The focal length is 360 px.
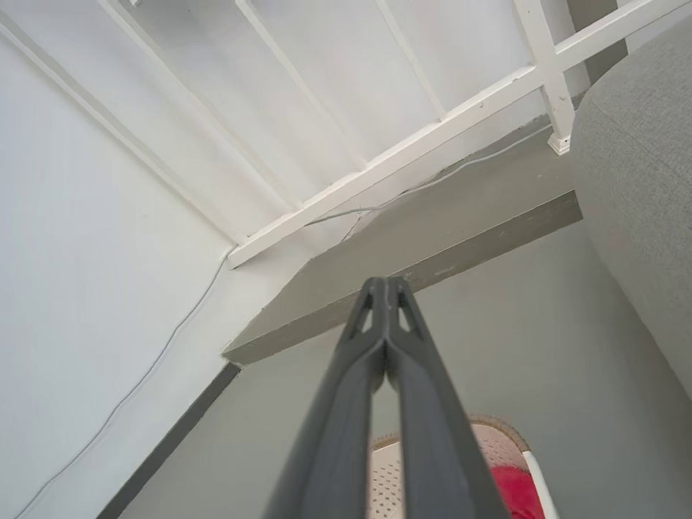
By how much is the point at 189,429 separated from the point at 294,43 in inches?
41.03

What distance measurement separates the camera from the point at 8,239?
0.732 meters

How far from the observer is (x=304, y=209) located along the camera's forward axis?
0.835 meters

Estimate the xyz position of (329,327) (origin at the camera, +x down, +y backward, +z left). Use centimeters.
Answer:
(17.0, -88.7, 3.7)

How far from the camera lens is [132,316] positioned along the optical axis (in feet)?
2.883

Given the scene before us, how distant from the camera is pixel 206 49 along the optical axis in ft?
2.800

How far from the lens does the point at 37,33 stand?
2.284ft

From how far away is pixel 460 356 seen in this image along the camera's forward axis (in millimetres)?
599

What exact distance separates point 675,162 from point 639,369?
0.316 metres

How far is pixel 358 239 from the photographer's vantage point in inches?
38.15

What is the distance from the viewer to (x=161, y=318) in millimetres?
912

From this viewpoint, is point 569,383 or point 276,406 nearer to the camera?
point 569,383

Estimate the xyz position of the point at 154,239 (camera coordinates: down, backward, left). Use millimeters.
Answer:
(-47, -873, 455)

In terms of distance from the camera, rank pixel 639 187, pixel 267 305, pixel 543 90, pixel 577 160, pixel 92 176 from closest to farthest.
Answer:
pixel 639 187 < pixel 577 160 < pixel 543 90 < pixel 92 176 < pixel 267 305

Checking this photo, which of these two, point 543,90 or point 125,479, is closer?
point 543,90

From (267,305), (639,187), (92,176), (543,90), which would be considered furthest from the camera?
(267,305)

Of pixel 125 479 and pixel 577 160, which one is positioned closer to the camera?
pixel 577 160

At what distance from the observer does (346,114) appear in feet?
3.040

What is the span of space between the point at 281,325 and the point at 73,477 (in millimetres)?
620

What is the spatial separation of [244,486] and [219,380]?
0.353 metres

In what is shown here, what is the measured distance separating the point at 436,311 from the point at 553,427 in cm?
30.8

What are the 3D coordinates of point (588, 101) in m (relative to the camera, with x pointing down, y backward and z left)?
(-0.167, -0.344, -0.255)

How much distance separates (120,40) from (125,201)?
0.343 meters
